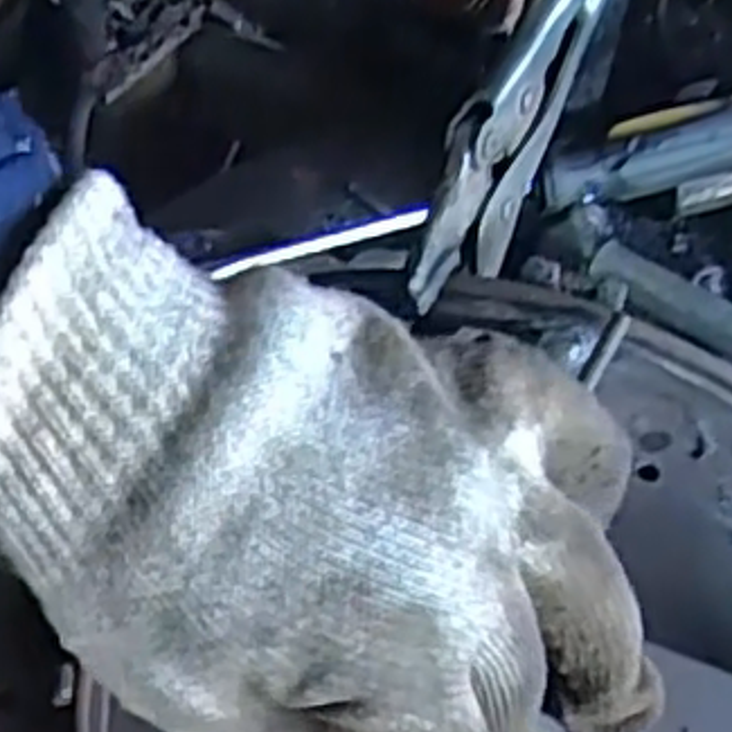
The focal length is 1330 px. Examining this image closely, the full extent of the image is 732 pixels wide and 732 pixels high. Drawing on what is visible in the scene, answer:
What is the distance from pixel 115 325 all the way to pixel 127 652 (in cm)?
6.3

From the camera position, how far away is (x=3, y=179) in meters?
0.247

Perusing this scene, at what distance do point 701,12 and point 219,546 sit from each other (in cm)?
55.9

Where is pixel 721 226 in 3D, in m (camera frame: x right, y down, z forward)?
(0.154, -0.060, 0.583)

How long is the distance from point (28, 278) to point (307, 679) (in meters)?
0.090

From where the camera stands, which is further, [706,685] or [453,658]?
[706,685]

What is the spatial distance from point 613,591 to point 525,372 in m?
0.051

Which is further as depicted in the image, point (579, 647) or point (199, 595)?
point (579, 647)

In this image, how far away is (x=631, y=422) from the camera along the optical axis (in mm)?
486

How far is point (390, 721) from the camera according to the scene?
24.7 centimetres

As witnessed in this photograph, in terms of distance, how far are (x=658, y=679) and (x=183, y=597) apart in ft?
0.419

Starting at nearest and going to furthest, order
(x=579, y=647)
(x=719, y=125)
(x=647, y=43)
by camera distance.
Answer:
(x=579, y=647)
(x=719, y=125)
(x=647, y=43)

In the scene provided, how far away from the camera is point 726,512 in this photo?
0.464m

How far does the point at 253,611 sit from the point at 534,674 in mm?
67

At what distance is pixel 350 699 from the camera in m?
0.246

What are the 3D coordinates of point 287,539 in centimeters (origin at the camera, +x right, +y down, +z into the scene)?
(-1.4, 3.2, 24.0)

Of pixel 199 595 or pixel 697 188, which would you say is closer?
pixel 199 595

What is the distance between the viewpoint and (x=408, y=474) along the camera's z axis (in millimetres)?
251

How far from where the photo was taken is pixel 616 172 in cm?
53.4

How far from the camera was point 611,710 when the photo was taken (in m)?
0.302

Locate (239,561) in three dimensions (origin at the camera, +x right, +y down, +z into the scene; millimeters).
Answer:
(-23, 36, 239)

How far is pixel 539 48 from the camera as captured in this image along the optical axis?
0.378 metres

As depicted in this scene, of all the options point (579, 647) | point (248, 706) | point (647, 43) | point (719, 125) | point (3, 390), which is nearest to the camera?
point (3, 390)
